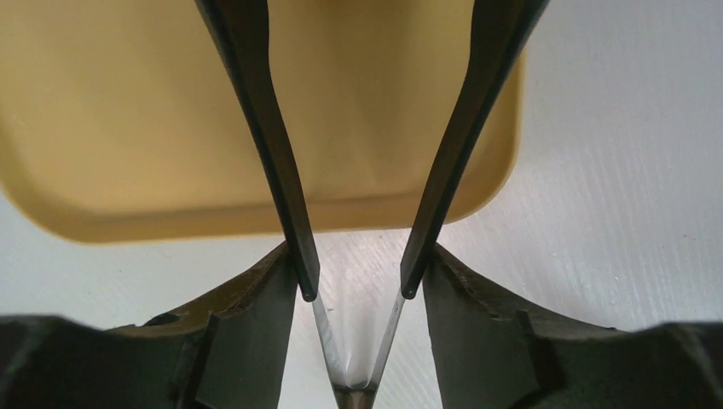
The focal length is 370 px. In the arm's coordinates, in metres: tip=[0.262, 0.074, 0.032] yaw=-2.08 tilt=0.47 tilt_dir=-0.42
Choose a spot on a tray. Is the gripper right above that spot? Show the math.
Tray: at (131, 165)
Going straight down, the gripper lands at: (362, 224)
Gap right in the image ~ -0.105 m
Gap up in the image ~ 0.025 m
Image right, in the arm's axes = (cos(yaw), sin(yaw)) = (cos(-2.08), sin(-2.08)) = (-0.487, -0.873)
Image up, in the arm's axes = (-sin(yaw), cos(yaw)) = (0.873, -0.487)
Move = gap right * image right + gap up * image up = -0.105 * (-0.487, -0.873) + 0.025 * (0.873, -0.487) = (0.073, 0.079) m
Goal = tip + move = (0.262, 0.074) + (0.073, 0.079) = (0.335, 0.153) m
Distance to move = sqrt(0.073**2 + 0.079**2) = 0.108 m
Lined up (within 0.02 m)? 0.108 >= 0.02, so no
